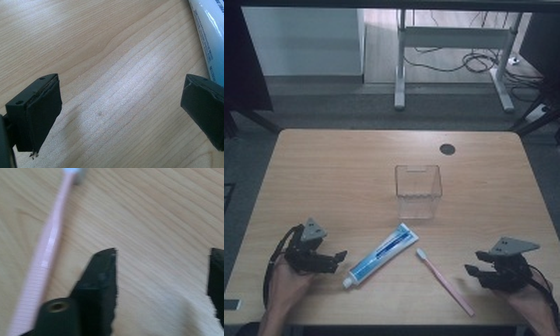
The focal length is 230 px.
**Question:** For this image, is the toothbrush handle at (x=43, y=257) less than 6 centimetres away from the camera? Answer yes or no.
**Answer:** no

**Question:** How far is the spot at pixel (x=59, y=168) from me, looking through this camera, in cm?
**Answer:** 19.8

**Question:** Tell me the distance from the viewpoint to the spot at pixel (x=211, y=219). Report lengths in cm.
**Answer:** 15.5

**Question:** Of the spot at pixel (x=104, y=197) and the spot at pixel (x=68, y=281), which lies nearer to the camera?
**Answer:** spot at pixel (x=68, y=281)

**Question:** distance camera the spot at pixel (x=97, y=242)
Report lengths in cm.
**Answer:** 15.9

